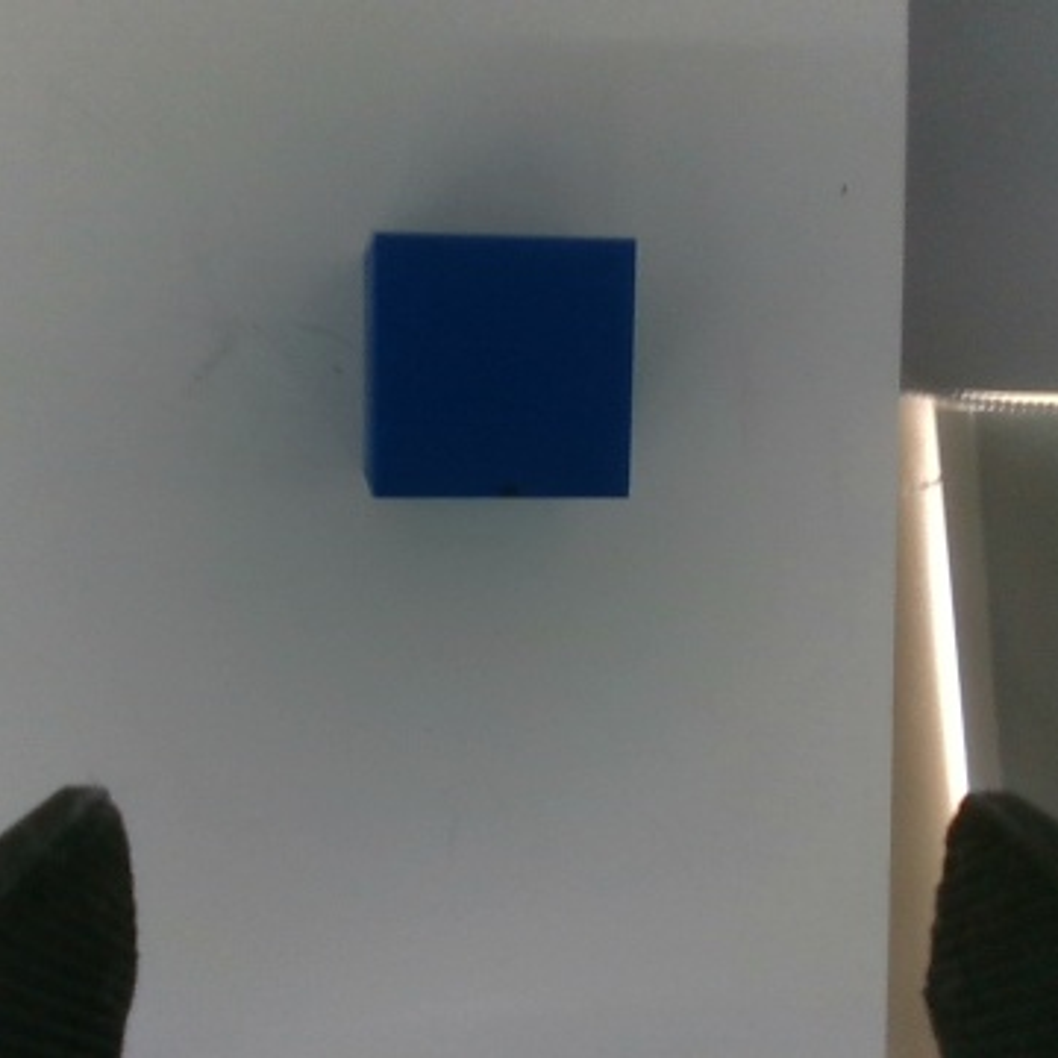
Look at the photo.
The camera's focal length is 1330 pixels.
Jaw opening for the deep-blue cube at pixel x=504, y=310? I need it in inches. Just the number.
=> 1.9
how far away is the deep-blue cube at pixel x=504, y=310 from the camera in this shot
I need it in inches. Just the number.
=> 9.6
